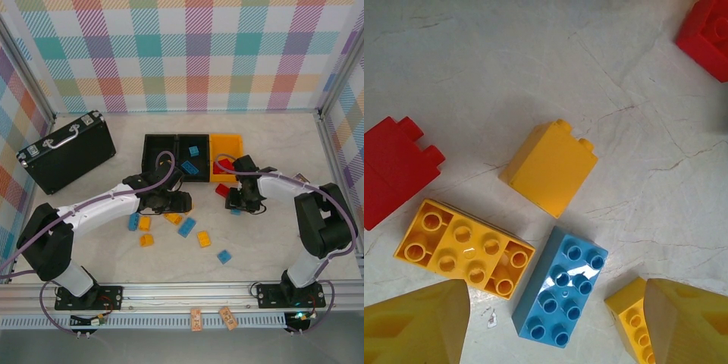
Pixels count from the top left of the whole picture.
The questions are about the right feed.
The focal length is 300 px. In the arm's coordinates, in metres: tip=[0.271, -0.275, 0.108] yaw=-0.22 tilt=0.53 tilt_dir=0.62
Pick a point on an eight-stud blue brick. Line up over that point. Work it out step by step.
Eight-stud blue brick: at (559, 287)
Where the gripper would land: (508, 241)
Gap right in the picture: about 0.027 m
Gap up in the picture: about -0.028 m
Picture right, in the arm's axes = (cos(yaw), sin(yaw)) = (cos(-0.22), sin(-0.22)) = (0.976, -0.218)
Picture up, in the arm's axes = (-sin(yaw), cos(yaw)) = (0.218, 0.976)
Move = gap right * picture right + gap up * picture up = 0.027 * (0.976, -0.218) + (-0.028) * (0.218, 0.976) = (0.020, -0.033) m
Target = tip + move = (0.271, -0.275) + (0.020, -0.033) = (0.291, -0.308) m
Distance to move = sqrt(0.020^2 + (-0.033)^2) = 0.039 m
Already lined up (within 0.02 m)? 0.039 >= 0.02, so no
